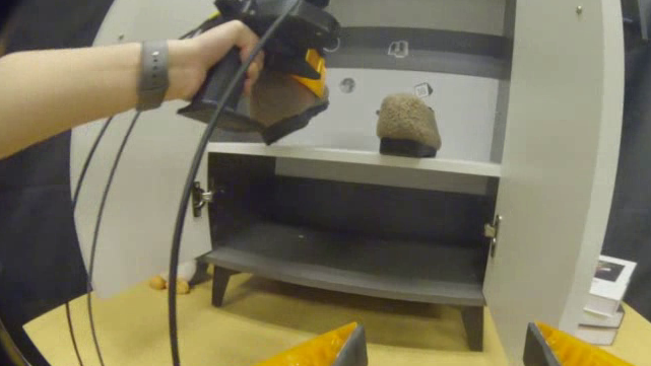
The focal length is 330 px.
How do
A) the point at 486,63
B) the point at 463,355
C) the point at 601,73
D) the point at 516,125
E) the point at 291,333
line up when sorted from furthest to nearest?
the point at 486,63 > the point at 291,333 > the point at 463,355 > the point at 516,125 > the point at 601,73

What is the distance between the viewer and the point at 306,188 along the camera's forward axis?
72.9 cm

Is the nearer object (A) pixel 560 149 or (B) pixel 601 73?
(B) pixel 601 73

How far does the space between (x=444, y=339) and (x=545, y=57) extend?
459 mm

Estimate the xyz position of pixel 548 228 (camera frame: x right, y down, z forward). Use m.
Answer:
(0.153, 0.036, 0.184)

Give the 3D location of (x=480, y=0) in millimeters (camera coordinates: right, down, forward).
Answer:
(295, -474, 557)

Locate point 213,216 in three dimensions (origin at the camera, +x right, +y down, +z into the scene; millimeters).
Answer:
(-198, 60, 539)

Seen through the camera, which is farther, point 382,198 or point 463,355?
point 382,198

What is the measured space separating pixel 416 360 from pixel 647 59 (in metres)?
1.157

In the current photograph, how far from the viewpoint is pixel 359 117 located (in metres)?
0.690

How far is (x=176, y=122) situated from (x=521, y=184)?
0.454 meters

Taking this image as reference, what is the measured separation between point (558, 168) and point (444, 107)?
480 millimetres

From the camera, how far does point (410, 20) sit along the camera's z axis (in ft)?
2.045

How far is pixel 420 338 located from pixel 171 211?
43.2cm

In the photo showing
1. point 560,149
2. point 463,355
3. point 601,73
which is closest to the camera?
point 601,73

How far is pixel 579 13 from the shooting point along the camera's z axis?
0.141 m

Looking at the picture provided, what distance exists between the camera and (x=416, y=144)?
0.367m

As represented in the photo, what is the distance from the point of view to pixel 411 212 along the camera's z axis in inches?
25.65

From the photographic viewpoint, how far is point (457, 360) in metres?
0.366

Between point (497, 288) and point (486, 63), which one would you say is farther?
point (486, 63)

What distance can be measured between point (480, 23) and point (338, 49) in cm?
32.1

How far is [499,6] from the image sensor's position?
543 millimetres

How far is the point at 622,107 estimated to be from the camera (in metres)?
0.114
